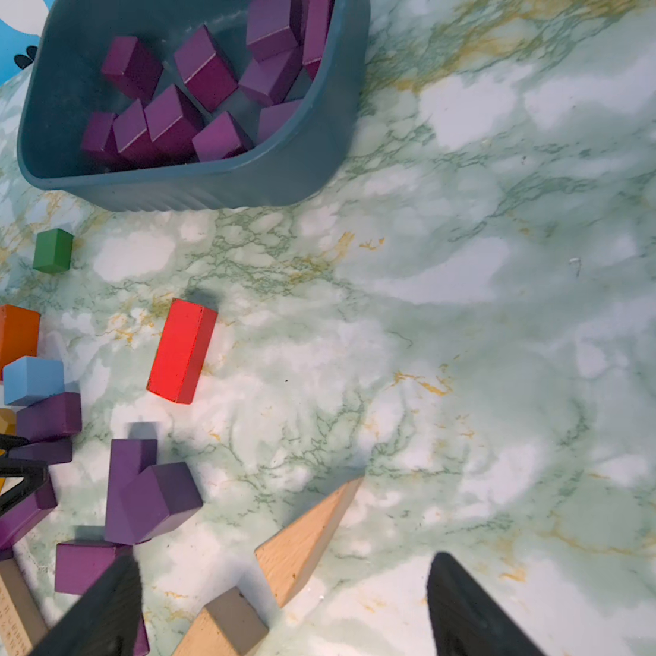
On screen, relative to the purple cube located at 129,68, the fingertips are lower.
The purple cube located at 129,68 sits 34.2 centimetres from the gripper's fingertips.
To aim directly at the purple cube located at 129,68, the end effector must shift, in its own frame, up.
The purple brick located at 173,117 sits 26.9 centimetres from the gripper's fingertips.
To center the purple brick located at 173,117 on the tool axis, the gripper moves 6.9 centimetres left and 9.8 centimetres up.
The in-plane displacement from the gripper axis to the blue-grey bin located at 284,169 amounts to 0.4 centimetres right and 7.3 centimetres up.
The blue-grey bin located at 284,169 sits 17.4 centimetres from the gripper's fingertips.
